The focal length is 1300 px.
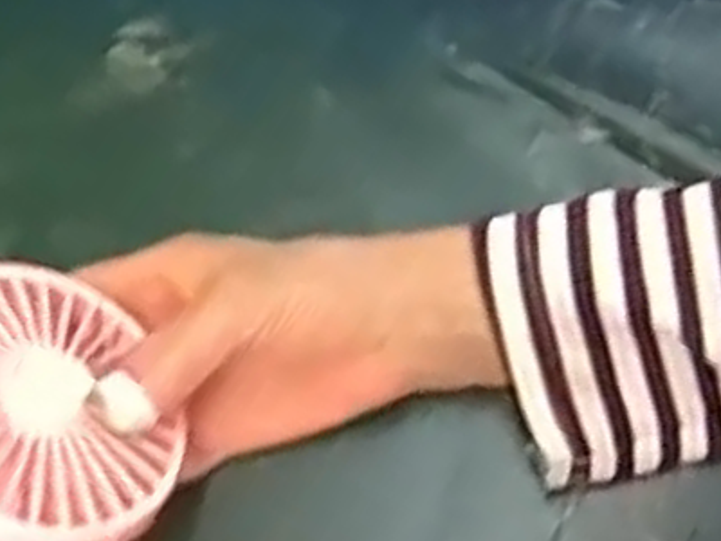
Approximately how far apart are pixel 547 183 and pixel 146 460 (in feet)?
0.573

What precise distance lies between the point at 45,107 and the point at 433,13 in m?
0.150

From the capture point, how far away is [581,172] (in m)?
0.466

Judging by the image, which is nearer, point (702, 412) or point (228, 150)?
point (702, 412)

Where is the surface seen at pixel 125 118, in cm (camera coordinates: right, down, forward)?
(-8.7, -5.7, 50.4)

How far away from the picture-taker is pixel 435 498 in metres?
0.438

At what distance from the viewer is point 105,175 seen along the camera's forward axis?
0.498 meters

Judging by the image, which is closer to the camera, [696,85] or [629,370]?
[629,370]

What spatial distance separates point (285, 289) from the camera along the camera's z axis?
1.309 ft

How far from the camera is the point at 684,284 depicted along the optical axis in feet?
1.325

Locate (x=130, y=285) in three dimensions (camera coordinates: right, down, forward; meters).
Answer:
(-0.071, 0.005, 0.420)

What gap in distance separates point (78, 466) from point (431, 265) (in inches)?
4.84

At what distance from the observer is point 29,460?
1.211 ft

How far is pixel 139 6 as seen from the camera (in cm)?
51.4

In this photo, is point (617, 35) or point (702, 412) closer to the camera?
point (702, 412)

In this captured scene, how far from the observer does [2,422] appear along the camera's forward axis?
1.215 feet

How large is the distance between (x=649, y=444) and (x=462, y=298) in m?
0.080

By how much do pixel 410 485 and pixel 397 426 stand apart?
0.020 meters

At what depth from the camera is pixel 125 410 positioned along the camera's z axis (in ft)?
1.254

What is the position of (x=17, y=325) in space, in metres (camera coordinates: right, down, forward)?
(-0.098, 0.016, 0.392)

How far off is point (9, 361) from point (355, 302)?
3.99 inches
